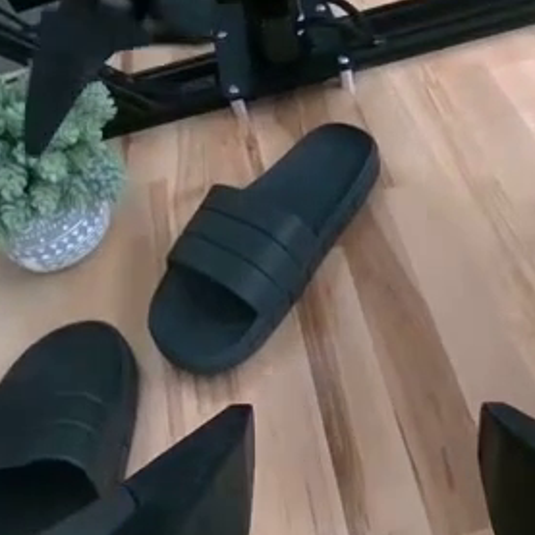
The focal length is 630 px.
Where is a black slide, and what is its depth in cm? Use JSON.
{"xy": [257, 236], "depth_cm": 42.4}
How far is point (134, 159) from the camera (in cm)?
59.3
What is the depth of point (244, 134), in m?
0.587
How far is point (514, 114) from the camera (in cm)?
53.7
